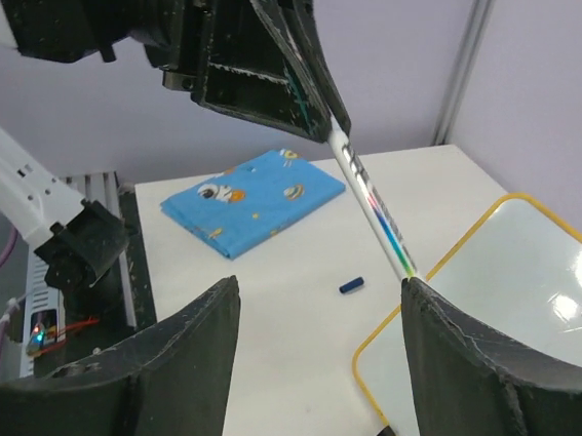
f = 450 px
How far should I advance the hand so its fingertips are level with the marker at column 383, row 226 (centimetres)? Round it. Spell it out.
five centimetres
Should you shift left or right to be lined up with the marker at column 383, row 226?
right
